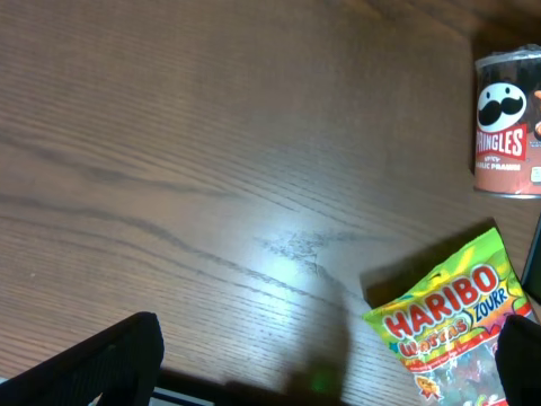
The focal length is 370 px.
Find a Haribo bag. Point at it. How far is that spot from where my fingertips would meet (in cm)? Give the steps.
Where the fingertips would meet: pixel (322, 333), depth ≈ 9.5 cm
Haribo bag: pixel (437, 326), depth ≈ 32.5 cm
Forward = object depth - fingertip depth = 32.5 - 9.5 = 23.0 cm
Right of the fingertips ≈ 10.1 cm
Down from the fingertips ≈ 7.6 cm
Straight-line distance = sqrt(forward^2 + right^2 + down^2) = sqrt(23.0^2 + 10.1^2 + 7.6^2) = 26.2 cm
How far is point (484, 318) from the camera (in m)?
0.325
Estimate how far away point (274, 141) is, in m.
0.330
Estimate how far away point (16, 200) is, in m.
0.355
